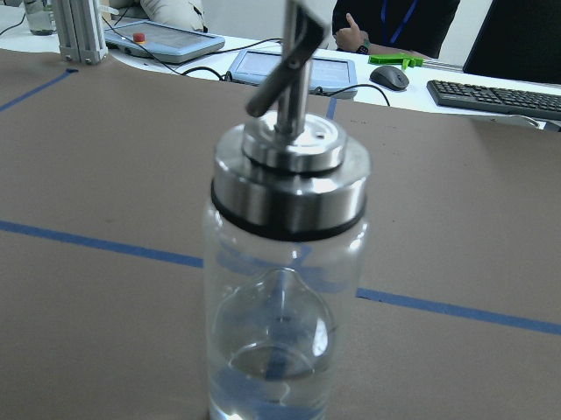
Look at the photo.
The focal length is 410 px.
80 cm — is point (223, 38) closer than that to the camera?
No.
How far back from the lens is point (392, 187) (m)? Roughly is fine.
Around 0.43 m.
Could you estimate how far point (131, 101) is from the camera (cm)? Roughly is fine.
Around 55 cm.
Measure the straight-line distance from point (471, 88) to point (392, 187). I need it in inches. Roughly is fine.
Around 29 in.
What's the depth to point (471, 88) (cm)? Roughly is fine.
Around 101 cm.
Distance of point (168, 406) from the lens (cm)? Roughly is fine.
Around 22 cm.
